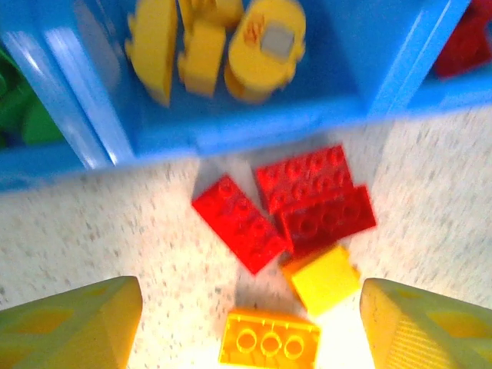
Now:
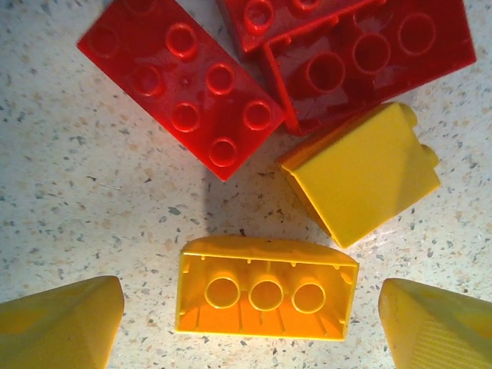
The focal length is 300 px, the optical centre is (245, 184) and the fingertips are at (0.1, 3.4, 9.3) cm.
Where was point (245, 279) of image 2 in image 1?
[259, 335]
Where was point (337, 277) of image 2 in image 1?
[310, 336]
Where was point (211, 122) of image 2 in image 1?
[251, 246]
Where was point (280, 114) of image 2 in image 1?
[285, 244]
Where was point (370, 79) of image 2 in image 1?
[328, 230]
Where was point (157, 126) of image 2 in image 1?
[216, 242]
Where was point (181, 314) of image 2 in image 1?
[223, 352]
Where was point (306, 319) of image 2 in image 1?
[290, 363]
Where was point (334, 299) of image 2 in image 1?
[307, 350]
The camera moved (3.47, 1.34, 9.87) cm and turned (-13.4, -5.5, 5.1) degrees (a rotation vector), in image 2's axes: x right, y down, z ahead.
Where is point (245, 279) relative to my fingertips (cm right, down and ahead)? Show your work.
Same point in image 1: (259, 335)
Lens distortion: small
With the camera's turn undone = (259, 335) rotated by (13.4, 5.5, -5.1) degrees = (295, 253)
Parallax in x = 295 - 245 = 50 px
Pixels from centre = 295 - 245 = 50 px
Depth = (focal length * move right - pixels from centre * move ahead) / parallax = (300 * 3.47 - 50 * 9.87) / 50 = (1041 - 493.5) / 50 = 547.5 / 50 = 10.9 cm
Right of the camera = (x - centre x) * depth / focal length = (245 - 245) * 10.9 / 300 = 0.0 cm
Down from the camera = (y - centre y) * depth / focal length = (279 - 184) * 10.9 / 300 = 3.5 cm
Offset = (right, down, depth) - fingertips = (0.0, 3.5, 10.9) - (0.1, 3.4, 9.3) = (-0.1, 0.1, 1.6) cm
Is that point where the fingertips would close? maybe
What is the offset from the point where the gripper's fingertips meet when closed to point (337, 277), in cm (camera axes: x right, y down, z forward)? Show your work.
Same point in image 1: (310, 336)
Lens distortion: small
With the camera's turn undone = (310, 336) rotated by (13.4, 5.5, -5.1) degrees = (344, 252)
Parallax in y = 252 - 277 = -25 px
Pixels from centre = 252 - 184 = 68 px
Depth = (focal length * move down - pixels from centre * move ahead) / parallax = (300 * 1.34 - 68 * 9.87) / (-25) = (402 - 671.16) / (-25) = -269.16 / (-25) = 10.8 cm
Right of the camera = (x - centre x) * depth / focal length = (337 - 245) * 10.8 / 300 = 3.3 cm
Down from the camera = (y - centre y) * depth / focal length = (277 - 184) * 10.8 / 300 = 3.3 cm
Offset = (right, down, depth) - fingertips = (3.3, 3.3, 10.8) - (0.1, 3.4, 9.3) = (3.2, -0.1, 1.5) cm
Is that point where the fingertips would close? maybe
